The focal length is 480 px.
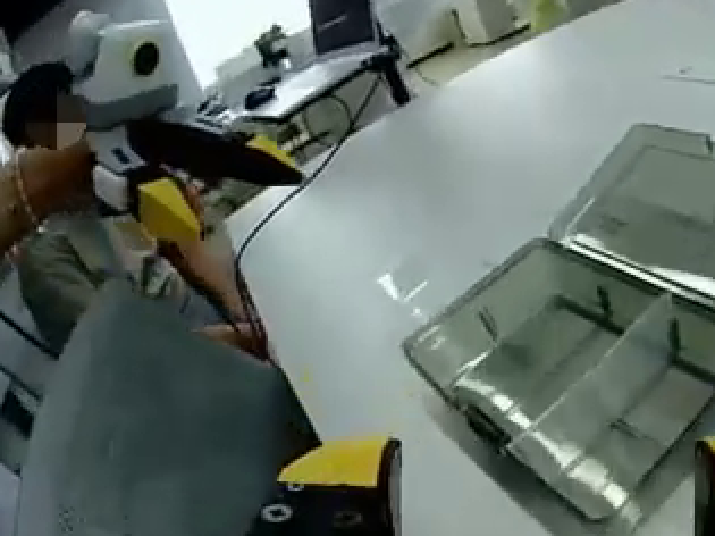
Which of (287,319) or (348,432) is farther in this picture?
(287,319)

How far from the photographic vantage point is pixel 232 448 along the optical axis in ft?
0.991

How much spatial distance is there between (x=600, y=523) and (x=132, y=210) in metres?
0.279

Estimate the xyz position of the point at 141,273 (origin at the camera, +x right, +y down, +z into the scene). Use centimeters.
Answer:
(-49.0, 2.1, 98.9)

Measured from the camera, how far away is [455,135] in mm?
644

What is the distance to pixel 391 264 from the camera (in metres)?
0.448

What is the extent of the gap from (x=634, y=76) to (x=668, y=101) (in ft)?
0.412

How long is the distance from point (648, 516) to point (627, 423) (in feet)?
0.187

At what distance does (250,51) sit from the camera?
2706mm

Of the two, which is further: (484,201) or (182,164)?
(484,201)

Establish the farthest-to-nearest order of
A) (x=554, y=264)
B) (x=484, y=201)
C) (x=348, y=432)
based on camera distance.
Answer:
(x=484, y=201) → (x=348, y=432) → (x=554, y=264)

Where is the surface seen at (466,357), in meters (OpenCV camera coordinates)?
(0.068, 0.058, 0.299)

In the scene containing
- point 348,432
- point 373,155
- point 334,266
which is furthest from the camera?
point 373,155

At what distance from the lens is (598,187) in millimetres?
294

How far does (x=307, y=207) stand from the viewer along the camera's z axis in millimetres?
678

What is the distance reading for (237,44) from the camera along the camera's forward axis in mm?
4088

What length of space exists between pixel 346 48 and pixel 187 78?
3.736 metres

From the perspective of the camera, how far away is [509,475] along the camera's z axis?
0.228m

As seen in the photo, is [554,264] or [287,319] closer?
[554,264]

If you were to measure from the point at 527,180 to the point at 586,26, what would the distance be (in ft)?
2.254

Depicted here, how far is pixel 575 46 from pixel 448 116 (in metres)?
0.322

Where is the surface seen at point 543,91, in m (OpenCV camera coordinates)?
(0.265, -0.263, 0.634)

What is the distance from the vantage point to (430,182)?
553 millimetres
